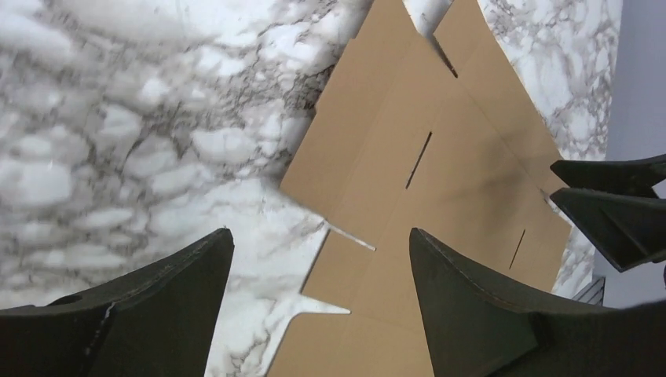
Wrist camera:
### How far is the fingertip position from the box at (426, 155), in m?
0.205

